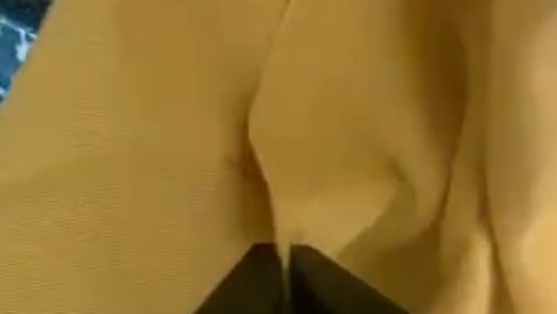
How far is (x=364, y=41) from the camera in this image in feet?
0.497

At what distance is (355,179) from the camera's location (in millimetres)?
148

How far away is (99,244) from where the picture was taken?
0.143 meters

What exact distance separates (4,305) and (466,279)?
4.35 inches

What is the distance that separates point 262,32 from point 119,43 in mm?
36

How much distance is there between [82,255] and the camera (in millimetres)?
142

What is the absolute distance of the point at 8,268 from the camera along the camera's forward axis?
0.141 m

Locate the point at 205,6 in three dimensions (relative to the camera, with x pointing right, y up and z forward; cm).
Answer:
(-1.8, 3.7, 14.9)

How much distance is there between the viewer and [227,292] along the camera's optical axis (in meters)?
0.082

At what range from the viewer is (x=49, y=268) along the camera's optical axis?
0.464 ft

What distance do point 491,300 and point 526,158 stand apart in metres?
0.034

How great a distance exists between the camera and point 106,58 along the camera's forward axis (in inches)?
5.64

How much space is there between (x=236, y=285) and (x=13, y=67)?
0.092 metres

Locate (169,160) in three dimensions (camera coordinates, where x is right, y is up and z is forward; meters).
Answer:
(-0.027, -0.001, 0.146)

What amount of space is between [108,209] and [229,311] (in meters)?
0.076

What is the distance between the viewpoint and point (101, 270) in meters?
0.143

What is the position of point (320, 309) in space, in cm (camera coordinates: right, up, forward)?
(0.5, -2.0, 8.0)

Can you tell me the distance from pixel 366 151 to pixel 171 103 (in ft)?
0.161
